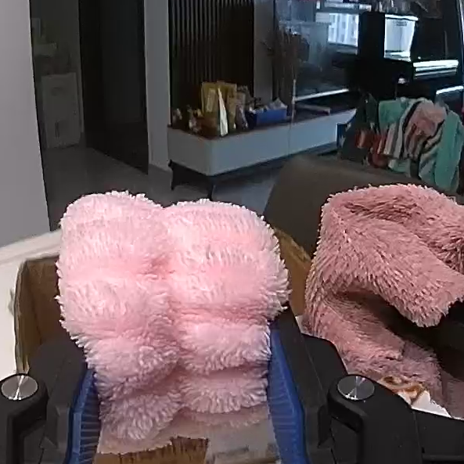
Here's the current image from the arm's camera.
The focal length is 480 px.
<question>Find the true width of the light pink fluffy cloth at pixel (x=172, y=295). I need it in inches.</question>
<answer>For the light pink fluffy cloth at pixel (x=172, y=295), the width is 2 in.</answer>
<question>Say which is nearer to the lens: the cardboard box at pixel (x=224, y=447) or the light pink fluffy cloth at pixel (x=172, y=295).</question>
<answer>Between the light pink fluffy cloth at pixel (x=172, y=295) and the cardboard box at pixel (x=224, y=447), the nearer to the camera turns out to be the light pink fluffy cloth.</answer>
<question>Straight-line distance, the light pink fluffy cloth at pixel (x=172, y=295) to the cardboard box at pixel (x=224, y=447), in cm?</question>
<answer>The real-world distance between the light pink fluffy cloth at pixel (x=172, y=295) and the cardboard box at pixel (x=224, y=447) is approximately 28 cm.</answer>
